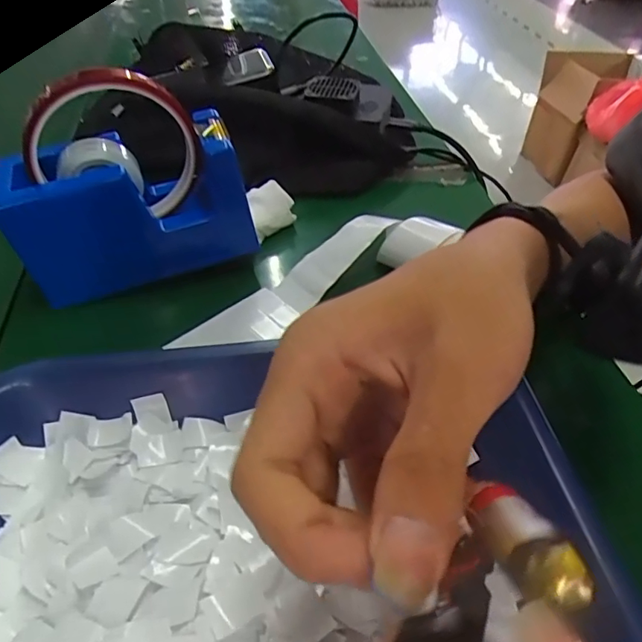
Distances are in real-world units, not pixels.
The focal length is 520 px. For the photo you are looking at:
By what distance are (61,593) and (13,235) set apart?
0.182 m

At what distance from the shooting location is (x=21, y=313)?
0.311 metres

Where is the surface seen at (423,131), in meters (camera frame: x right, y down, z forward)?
(0.090, -0.166, 0.452)

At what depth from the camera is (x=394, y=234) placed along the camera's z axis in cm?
33.5

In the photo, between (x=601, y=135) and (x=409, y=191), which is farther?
(x=601, y=135)

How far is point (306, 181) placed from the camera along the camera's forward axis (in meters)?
0.411

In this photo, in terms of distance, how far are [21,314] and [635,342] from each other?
321 mm

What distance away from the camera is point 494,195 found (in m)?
0.461

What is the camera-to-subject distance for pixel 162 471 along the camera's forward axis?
0.227m

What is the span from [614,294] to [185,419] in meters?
0.189

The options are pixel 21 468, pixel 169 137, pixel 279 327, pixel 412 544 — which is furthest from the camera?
pixel 169 137

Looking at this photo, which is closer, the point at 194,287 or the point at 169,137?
the point at 194,287

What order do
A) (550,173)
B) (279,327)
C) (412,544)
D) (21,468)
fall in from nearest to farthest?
(412,544) < (21,468) < (279,327) < (550,173)

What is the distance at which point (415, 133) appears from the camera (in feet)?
1.479

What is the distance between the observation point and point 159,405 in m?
0.241

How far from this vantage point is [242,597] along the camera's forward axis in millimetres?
182

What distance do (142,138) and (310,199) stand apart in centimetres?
14.1

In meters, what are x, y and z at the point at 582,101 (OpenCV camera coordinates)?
(1.094, -0.917, 2.160)

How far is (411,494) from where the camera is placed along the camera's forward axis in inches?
4.69

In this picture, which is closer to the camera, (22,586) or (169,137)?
(22,586)

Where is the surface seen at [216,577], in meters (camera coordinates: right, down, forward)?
(-0.038, 0.094, 0.190)

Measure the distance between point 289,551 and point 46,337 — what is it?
26.7 centimetres

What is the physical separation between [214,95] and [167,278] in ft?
0.523
